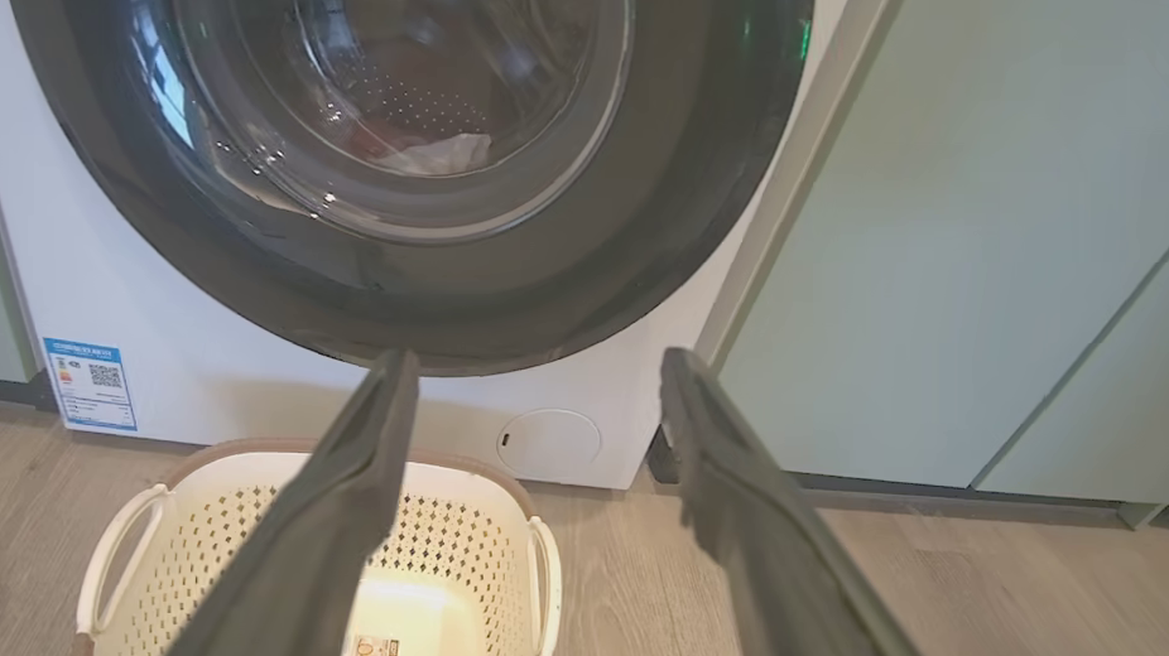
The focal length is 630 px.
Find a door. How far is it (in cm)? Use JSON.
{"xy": [722, 110], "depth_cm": 40.3}
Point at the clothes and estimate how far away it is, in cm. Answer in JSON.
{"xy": [426, 157], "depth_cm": 49.6}
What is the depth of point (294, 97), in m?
0.476
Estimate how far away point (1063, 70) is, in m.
0.482
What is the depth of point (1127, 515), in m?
0.931
